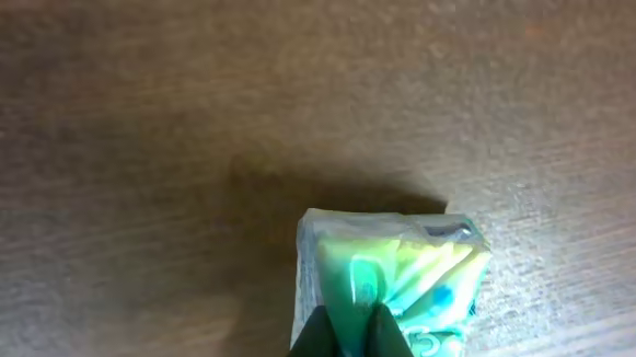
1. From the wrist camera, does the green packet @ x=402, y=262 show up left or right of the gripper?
right
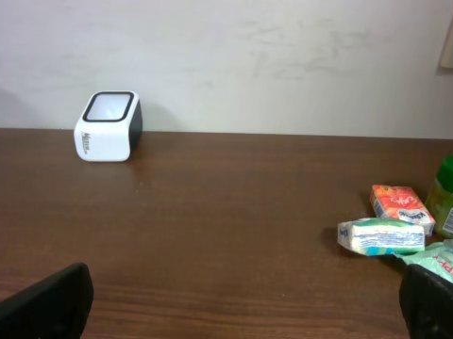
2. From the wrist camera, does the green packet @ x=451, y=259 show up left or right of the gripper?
right
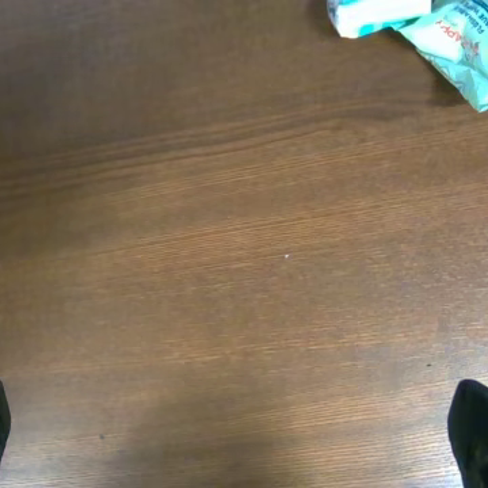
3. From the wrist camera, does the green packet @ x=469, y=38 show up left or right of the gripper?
right
